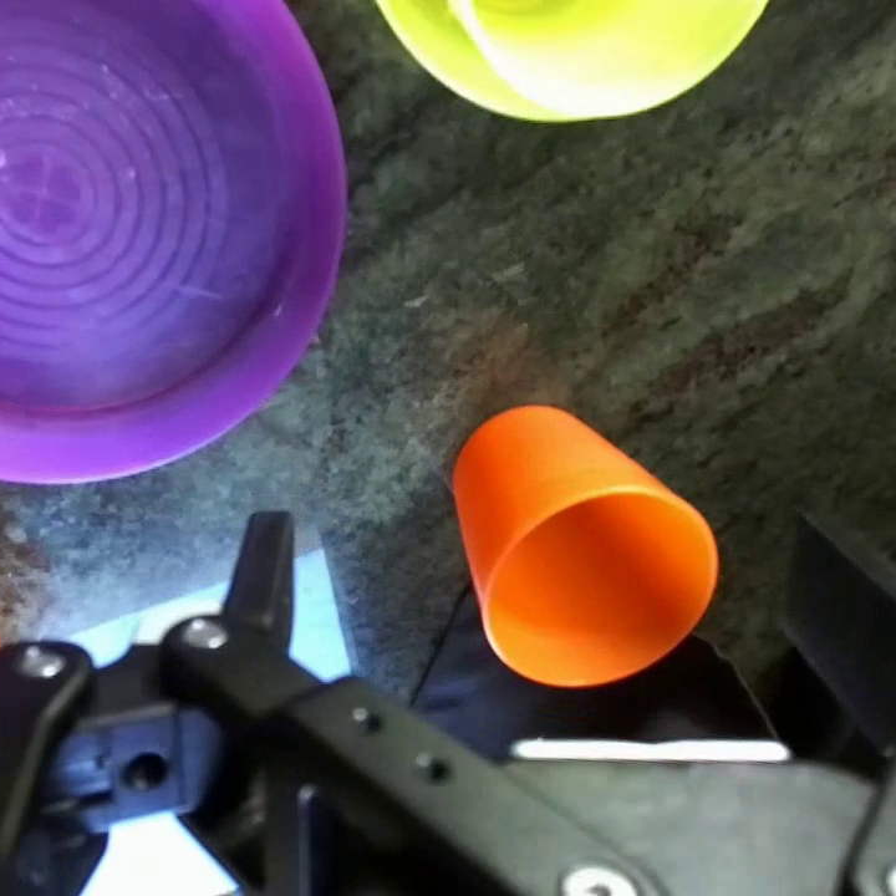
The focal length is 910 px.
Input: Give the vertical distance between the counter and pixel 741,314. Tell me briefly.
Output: It's 0.000 m up.
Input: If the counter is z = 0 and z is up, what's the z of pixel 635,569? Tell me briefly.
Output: It's 0.056 m up.
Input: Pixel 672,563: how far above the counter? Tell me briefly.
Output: It's 0.070 m up.
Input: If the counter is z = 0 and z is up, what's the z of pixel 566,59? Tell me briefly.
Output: Its height is 0.076 m.
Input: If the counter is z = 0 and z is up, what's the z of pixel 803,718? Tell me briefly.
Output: It's 0.015 m up.
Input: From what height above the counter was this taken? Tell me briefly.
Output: The camera is at 0.303 m.
